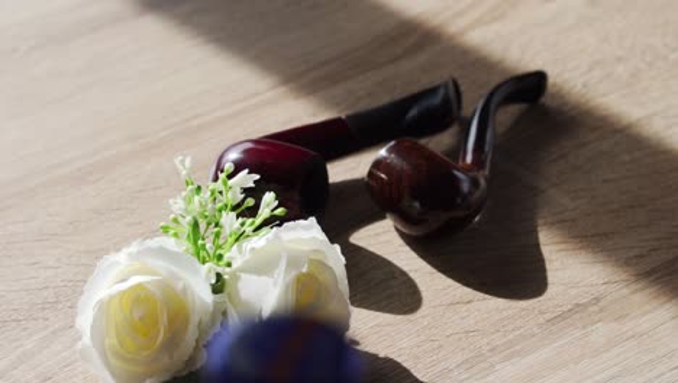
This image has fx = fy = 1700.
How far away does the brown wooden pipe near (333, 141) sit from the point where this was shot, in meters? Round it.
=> approximately 0.87m
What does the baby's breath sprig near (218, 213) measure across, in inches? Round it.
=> approximately 2in
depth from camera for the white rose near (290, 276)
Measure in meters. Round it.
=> approximately 0.68m
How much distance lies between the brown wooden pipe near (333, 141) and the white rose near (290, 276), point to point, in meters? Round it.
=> approximately 0.20m
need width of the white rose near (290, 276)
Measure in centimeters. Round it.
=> approximately 5cm
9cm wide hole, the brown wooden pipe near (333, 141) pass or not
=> yes
